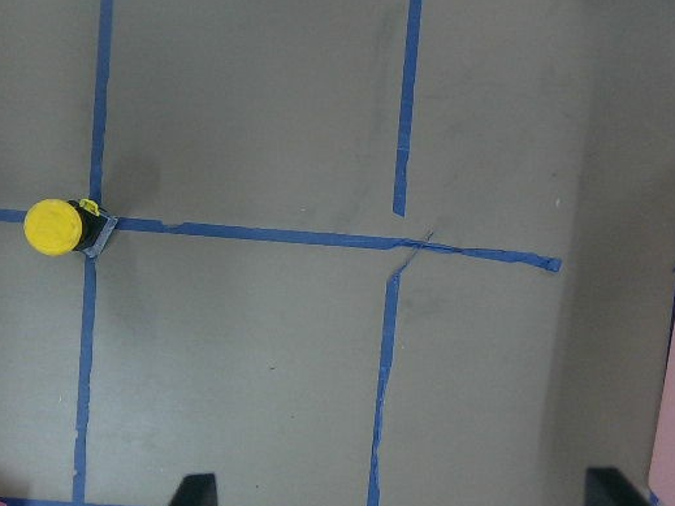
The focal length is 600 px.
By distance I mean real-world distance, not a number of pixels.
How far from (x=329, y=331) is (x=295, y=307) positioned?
33 mm

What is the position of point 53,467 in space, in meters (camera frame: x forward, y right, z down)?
(0.494, -0.232, 0.176)

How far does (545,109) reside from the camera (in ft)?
1.579

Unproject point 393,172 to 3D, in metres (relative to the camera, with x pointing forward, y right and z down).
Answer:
(0.484, 0.045, -0.064)

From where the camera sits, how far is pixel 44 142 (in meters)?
0.484

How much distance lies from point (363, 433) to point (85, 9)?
1.322ft

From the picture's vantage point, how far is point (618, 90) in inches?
18.90

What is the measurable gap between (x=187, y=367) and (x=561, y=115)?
1.189 feet

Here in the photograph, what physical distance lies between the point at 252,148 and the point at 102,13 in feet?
0.514

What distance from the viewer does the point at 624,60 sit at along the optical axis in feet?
1.572

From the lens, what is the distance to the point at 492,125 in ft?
1.581

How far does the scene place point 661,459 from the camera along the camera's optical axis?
476mm

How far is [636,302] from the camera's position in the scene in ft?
1.598

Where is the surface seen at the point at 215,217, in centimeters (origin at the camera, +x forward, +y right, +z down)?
(48.6, -9.8, -2.8)

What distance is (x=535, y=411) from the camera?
491mm

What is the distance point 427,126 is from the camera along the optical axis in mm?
482

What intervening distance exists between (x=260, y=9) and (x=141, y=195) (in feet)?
0.572

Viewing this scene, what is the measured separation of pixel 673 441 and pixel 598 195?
0.662 feet
